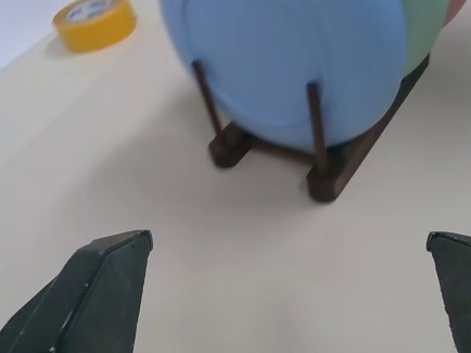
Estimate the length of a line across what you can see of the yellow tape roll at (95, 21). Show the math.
Real size ≈ 9.9 cm
Edge pixels: (61, 36), (131, 6)
Size in pixels = √((131 − 61)² + (36 − 6)²) = 76 px
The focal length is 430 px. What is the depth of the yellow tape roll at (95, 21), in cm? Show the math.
Depth = focal length × real size / size in pixels = 430 × 9.9 / 76 = 56.0 cm
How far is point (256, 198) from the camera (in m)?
0.322
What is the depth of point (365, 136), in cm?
31.4
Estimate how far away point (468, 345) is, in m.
0.087
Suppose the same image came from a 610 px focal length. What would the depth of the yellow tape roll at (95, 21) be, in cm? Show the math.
Depth = focal length × real size / size in pixels = 610 × 9.9 / 76 = 79.5 cm
